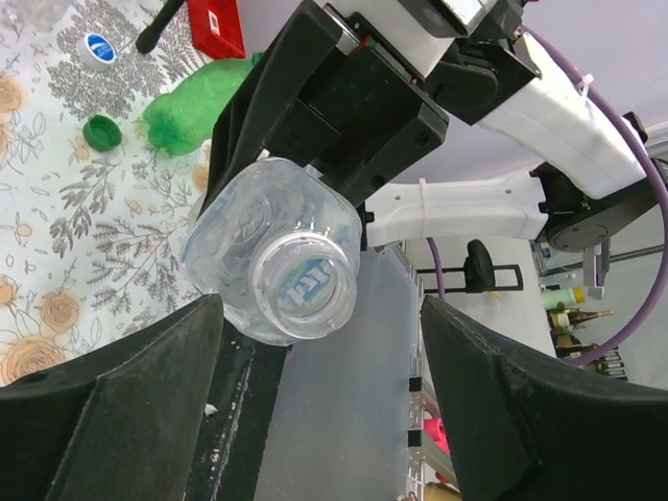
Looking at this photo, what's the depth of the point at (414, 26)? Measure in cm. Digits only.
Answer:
19.0
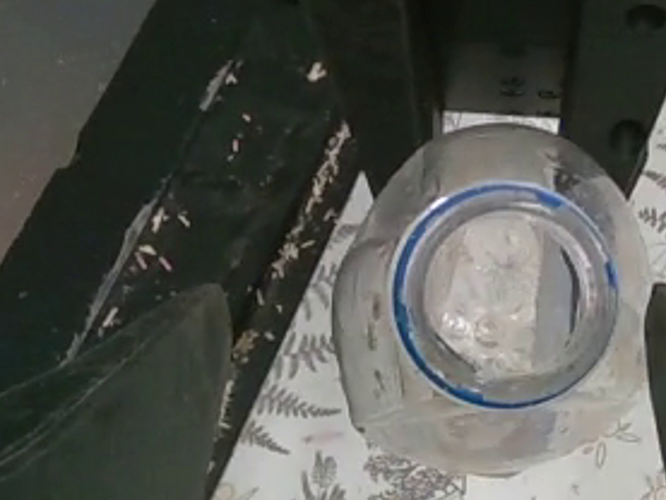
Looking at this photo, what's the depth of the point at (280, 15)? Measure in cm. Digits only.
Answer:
51.4
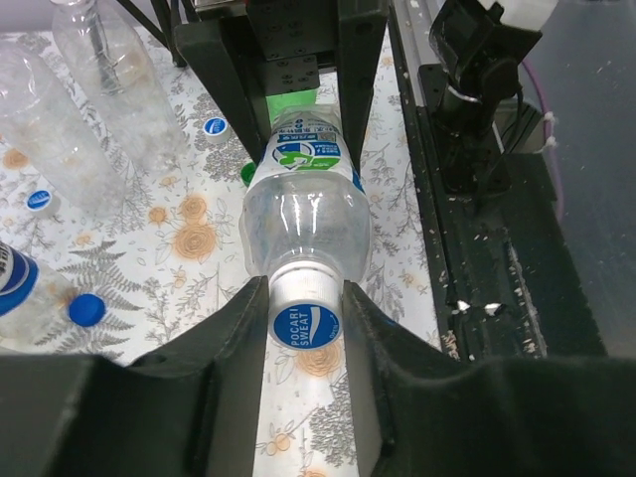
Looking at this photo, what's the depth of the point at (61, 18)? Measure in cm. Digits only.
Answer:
30.0
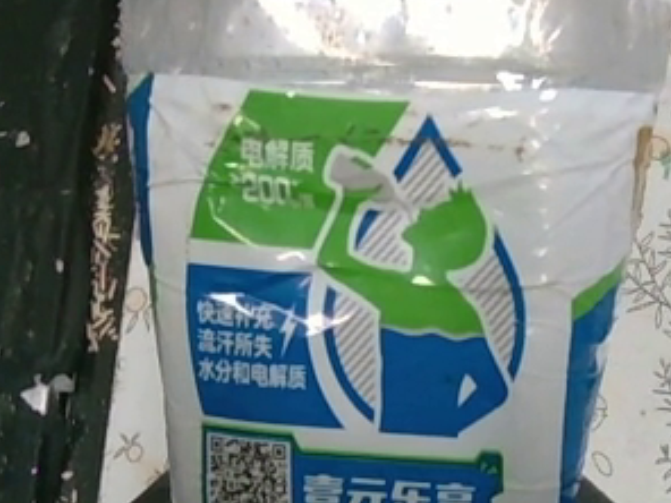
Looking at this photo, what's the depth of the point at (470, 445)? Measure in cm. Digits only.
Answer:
8.8
